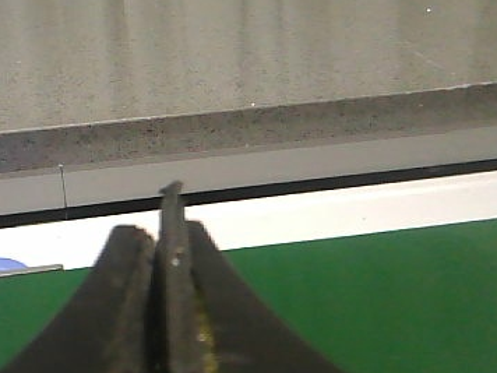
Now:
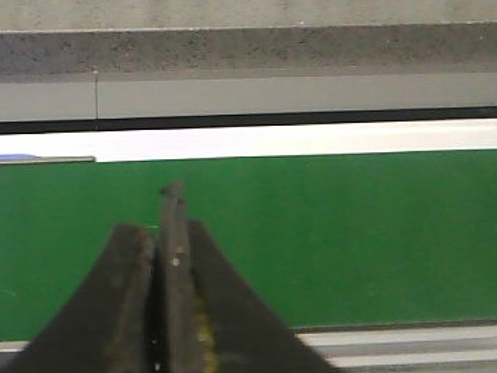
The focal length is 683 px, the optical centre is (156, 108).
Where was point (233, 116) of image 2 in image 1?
[196, 195]
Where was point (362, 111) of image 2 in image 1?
[318, 180]
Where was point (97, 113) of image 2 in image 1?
[64, 203]
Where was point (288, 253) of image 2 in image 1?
hidden
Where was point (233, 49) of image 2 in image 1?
[191, 133]
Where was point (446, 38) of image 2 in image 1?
[388, 108]
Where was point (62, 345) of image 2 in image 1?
on the gripper
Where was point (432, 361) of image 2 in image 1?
out of view
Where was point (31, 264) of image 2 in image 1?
out of view
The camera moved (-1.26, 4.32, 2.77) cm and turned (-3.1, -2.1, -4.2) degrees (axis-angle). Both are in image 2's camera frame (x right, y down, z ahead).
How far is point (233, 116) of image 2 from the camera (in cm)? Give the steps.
Match in image 1: (196, 195)
Lens distortion: small
Without the rotation = (196, 195) rotated by (3.1, 2.1, 4.2) degrees = (216, 161)
Disparity in y = 161 - 116 = 45 px
Pixels from centre = 161 - 108 = 53 px
Depth = (focal length * move down - pixels from centre * move ahead) / disparity = (683 * 4.32 - 53 * 2.77) / 45 = (2950.56 - 146.81) / 45 = 2803.75 / 45 = 62.3 cm
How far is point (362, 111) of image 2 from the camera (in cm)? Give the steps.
Match in image 1: (318, 180)
Lens distortion: small
Without the rotation = (318, 180) rotated by (3.1, 2.1, 4.2) degrees = (339, 156)
Disparity in y = 156 - 111 = 45 px
Pixels from centre = 156 - 108 = 48 px
Depth = (focal length * move down - pixels from centre * move ahead) / disparity = (683 * 4.32 - 48 * 2.77) / 45 = (2950.56 - 132.96) / 45 = 2817.6 / 45 = 62.6 cm
